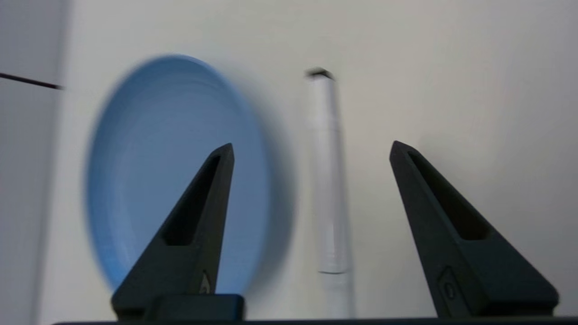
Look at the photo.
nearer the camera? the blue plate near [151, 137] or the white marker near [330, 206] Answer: The white marker
